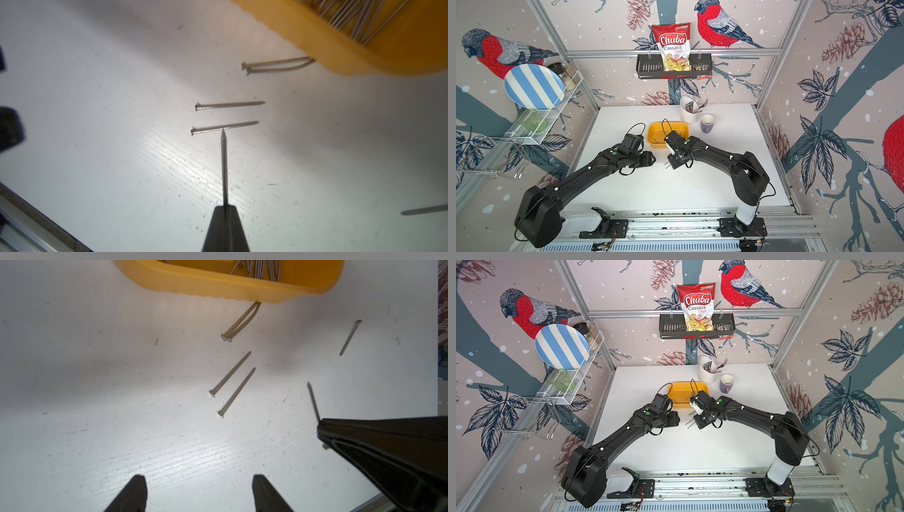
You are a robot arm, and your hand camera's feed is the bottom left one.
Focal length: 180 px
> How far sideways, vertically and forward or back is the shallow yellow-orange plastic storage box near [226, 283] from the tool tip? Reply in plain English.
Approximately 1.9 cm to the right, 8.7 cm up and 9.9 cm forward.
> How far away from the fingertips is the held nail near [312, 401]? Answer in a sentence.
I'd put it at 25.0 cm.
